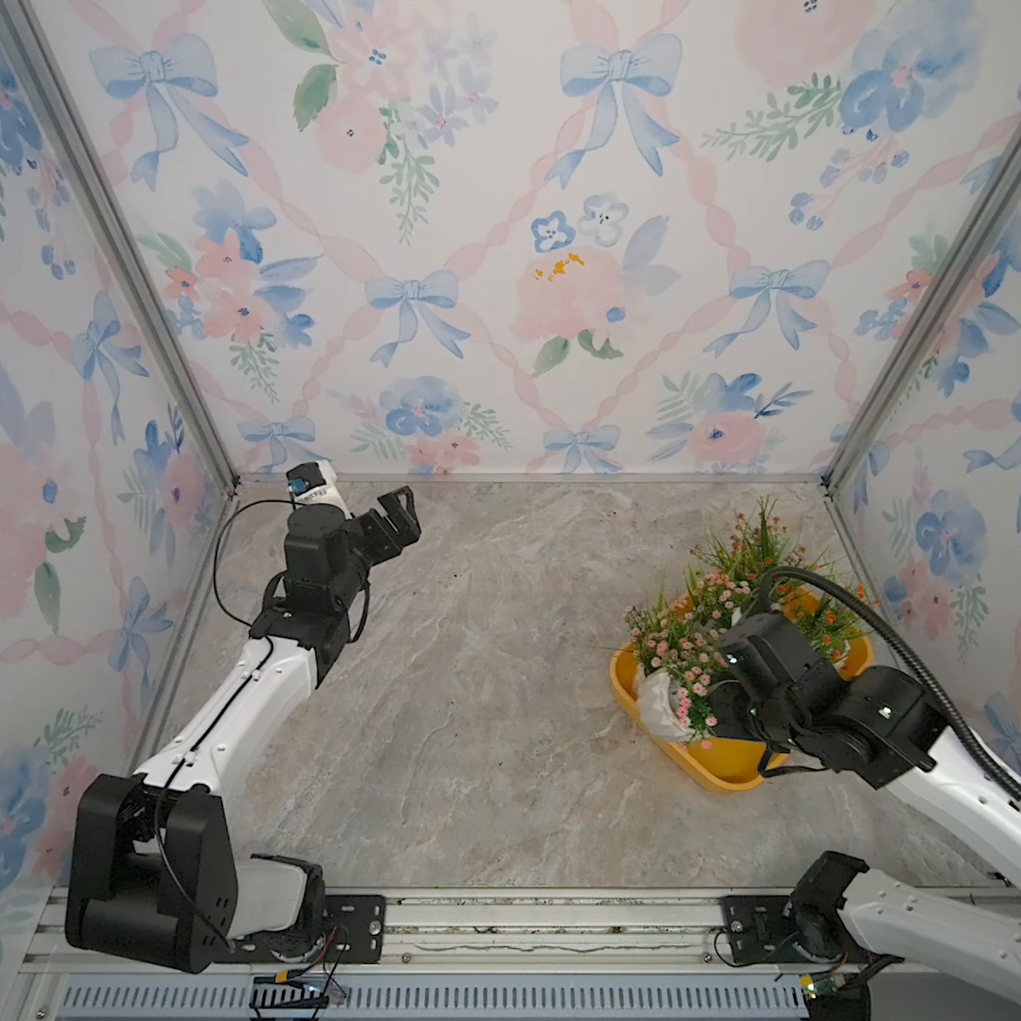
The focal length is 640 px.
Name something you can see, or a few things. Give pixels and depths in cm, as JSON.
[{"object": "potted plant orange red flowers", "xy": [835, 630], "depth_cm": 87.4}, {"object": "potted plant pink front", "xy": [671, 687], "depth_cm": 72.8}, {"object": "potted plant pink flowers", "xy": [692, 616], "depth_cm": 83.9}]
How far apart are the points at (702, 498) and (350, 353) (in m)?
0.689
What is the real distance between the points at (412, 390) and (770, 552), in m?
0.641
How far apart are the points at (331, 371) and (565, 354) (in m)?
0.396
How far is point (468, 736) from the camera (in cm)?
91.0
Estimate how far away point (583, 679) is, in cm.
96.8
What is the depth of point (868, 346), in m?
1.044
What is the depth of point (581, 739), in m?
0.909
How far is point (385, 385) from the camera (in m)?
1.098
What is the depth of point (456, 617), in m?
1.035
